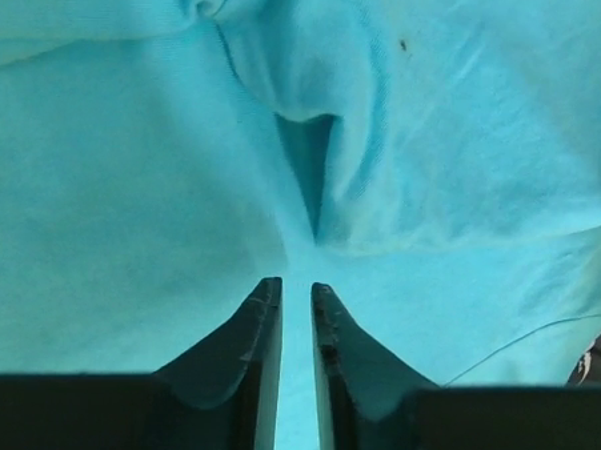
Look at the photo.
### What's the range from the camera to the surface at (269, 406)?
107 mm.

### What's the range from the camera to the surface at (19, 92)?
112 mm.

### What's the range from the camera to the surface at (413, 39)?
145 mm.

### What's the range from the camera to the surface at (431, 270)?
200 mm.

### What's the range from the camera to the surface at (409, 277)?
195 mm.

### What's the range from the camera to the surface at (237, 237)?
152 mm.

